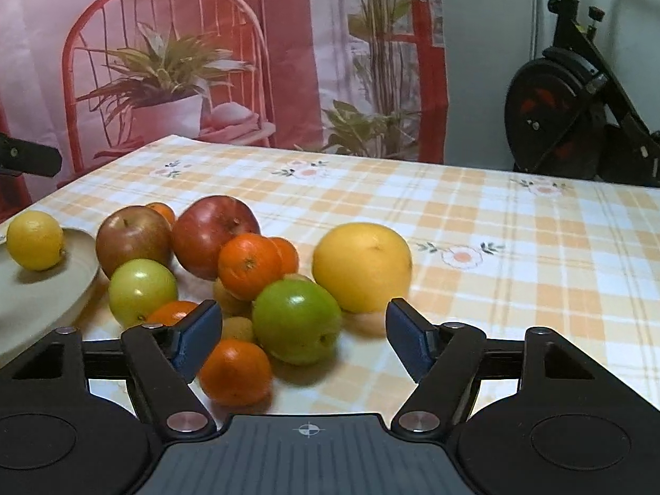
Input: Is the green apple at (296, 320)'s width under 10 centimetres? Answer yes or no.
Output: Yes.
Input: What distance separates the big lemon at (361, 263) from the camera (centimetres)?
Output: 21.1 centimetres.
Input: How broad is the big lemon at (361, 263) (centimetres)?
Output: 5.8 centimetres.
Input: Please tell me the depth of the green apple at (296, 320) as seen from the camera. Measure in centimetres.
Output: 19.1 centimetres.
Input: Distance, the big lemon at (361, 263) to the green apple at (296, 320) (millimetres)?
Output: 48 millimetres.
